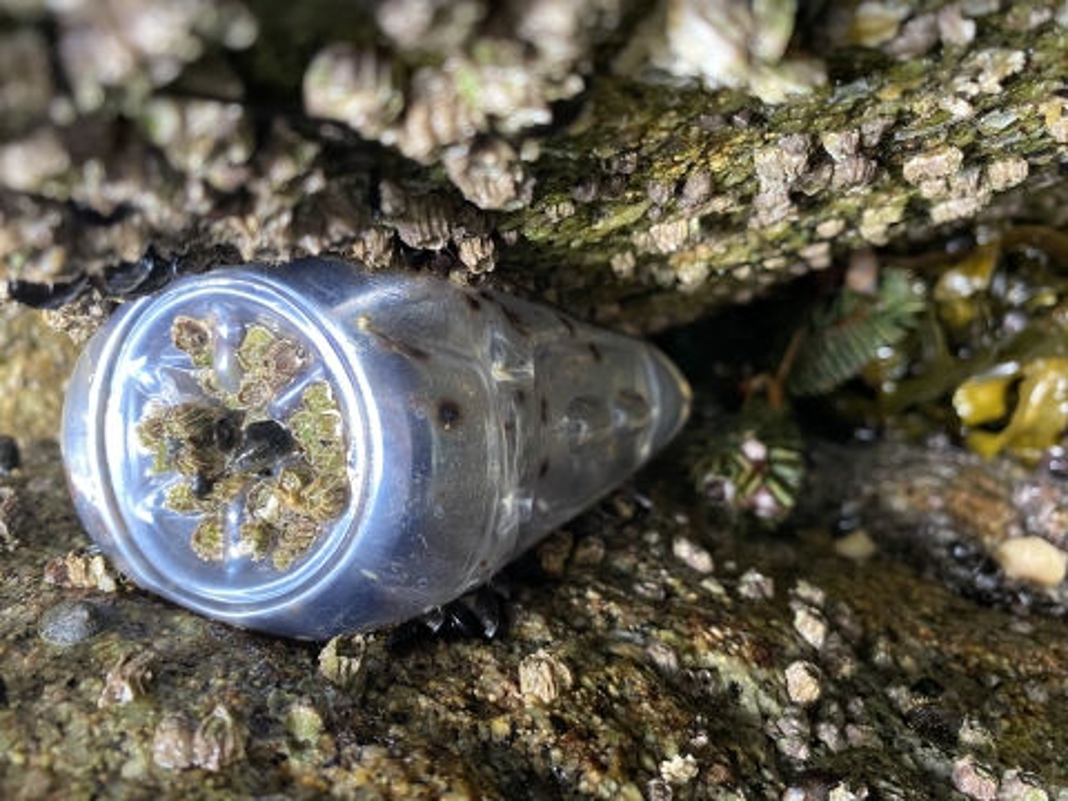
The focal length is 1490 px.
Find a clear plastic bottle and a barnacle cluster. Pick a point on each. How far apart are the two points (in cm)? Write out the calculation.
Clear plastic bottle: at (348, 437), depth ~ 26.0 cm
Barnacle cluster: at (250, 448), depth ~ 26.8 cm
Difference in the image plane ~ 1.9 cm
Depth difference = 26.8 - 26.0 = 0.8 cm
Distance = sqrt(difference in the image plane**2 + depth difference**2) = sqrt(1.9**2 + 0.8**2) = 2.1 cm
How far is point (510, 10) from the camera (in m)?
0.207
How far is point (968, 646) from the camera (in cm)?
31.2
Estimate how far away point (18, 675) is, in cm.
25.1
